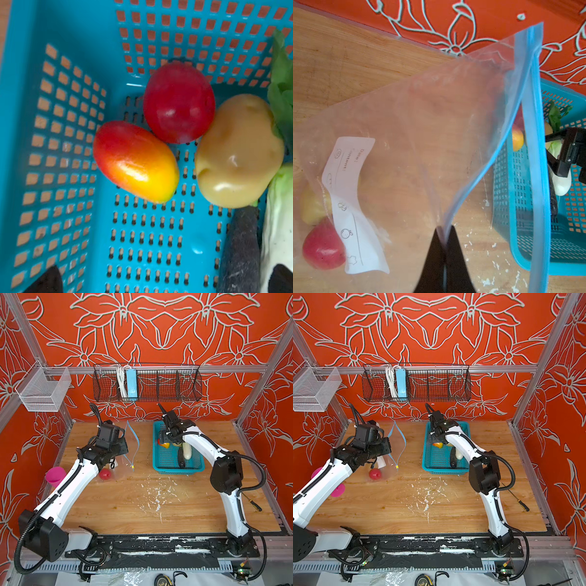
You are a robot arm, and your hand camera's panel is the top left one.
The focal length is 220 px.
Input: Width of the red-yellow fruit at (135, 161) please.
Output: The true width of the red-yellow fruit at (135, 161) is 4.7 cm.
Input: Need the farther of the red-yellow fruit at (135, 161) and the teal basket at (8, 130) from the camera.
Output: Comparing the red-yellow fruit at (135, 161) with the teal basket at (8, 130), the object at greater depth is the red-yellow fruit.
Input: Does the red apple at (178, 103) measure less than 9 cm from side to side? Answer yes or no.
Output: Yes
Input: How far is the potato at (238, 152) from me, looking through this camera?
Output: The depth at the potato at (238, 152) is 16.9 cm.
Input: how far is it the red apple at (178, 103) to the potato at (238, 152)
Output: The actual distance between the red apple at (178, 103) and the potato at (238, 152) is close to 5.7 cm.
